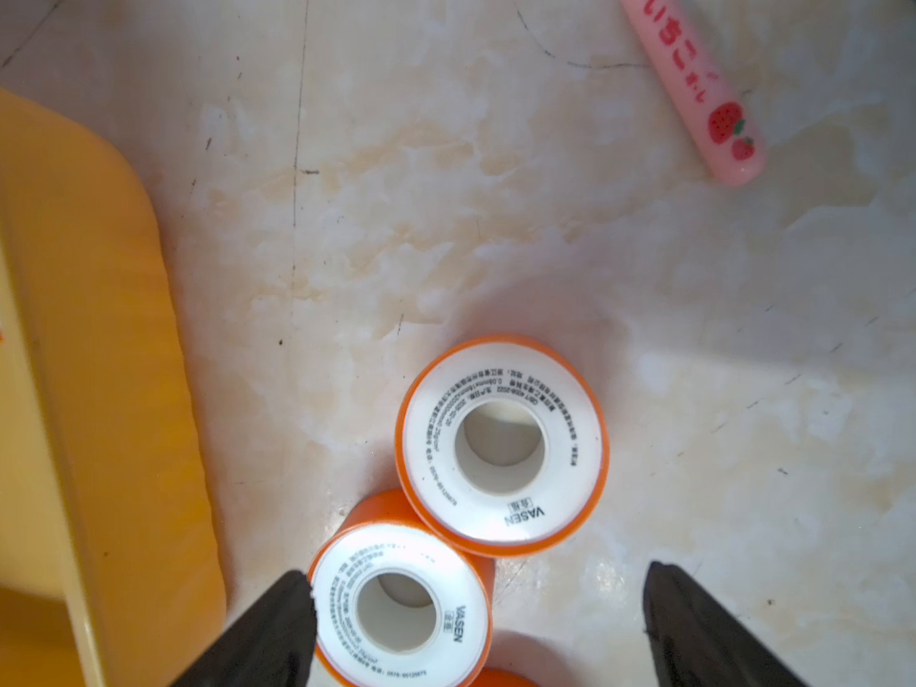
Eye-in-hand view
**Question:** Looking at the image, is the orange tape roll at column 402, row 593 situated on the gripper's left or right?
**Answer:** left

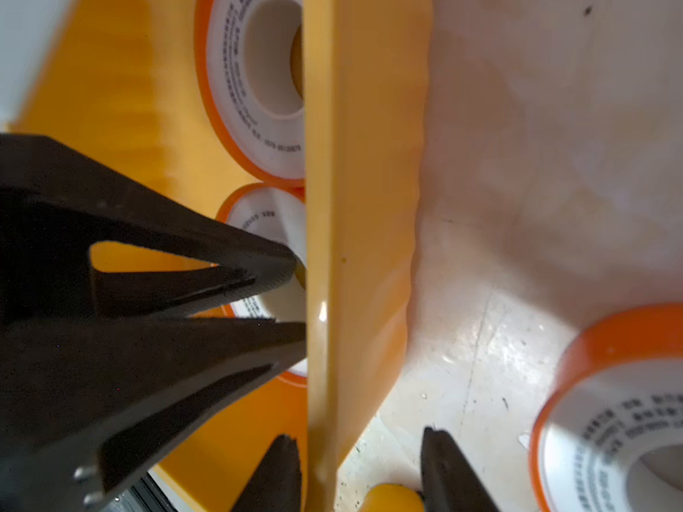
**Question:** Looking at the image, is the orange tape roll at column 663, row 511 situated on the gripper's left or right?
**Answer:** right

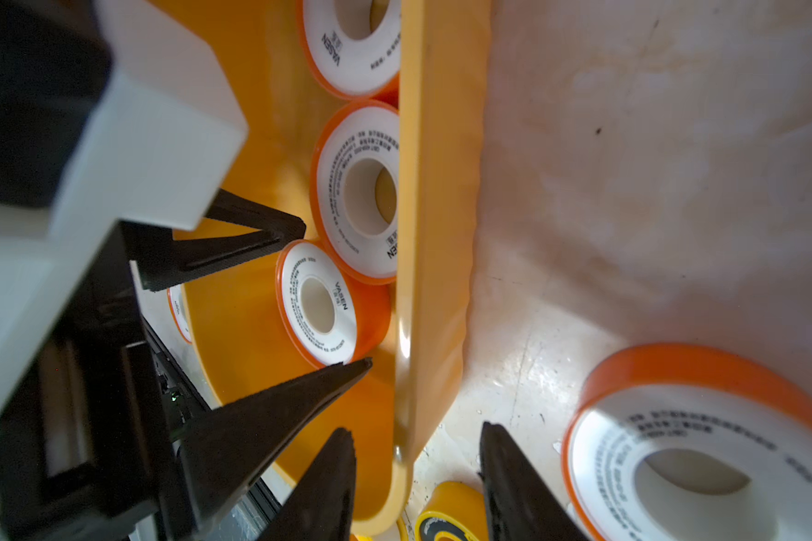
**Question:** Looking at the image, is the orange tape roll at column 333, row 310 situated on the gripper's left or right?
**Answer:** left

